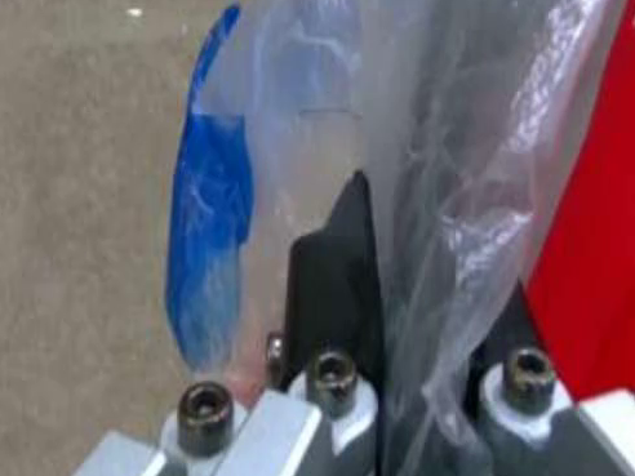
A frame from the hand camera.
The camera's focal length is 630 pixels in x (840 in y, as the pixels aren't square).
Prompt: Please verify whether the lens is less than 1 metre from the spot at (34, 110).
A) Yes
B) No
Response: A

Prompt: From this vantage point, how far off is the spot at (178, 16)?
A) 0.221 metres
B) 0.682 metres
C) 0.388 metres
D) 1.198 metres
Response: B

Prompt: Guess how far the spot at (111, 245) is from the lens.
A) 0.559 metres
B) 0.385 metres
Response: A

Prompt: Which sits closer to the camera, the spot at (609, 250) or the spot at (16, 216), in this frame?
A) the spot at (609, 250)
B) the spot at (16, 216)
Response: A

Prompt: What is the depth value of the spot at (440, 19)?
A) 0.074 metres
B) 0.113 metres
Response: B

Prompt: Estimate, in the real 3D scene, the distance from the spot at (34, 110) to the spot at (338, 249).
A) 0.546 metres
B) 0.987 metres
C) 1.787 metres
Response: A

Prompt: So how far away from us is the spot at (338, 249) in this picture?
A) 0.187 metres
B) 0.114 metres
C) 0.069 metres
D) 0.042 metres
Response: B

